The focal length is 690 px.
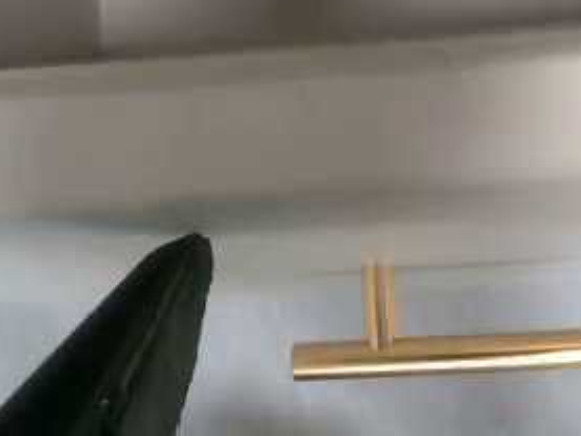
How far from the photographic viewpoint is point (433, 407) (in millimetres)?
255

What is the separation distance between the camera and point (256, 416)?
0.892 feet

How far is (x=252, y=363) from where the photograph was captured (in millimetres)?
274

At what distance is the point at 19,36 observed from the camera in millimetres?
243

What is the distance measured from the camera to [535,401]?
0.804 feet

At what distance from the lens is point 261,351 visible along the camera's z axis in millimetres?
274

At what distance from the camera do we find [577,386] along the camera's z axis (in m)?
0.24
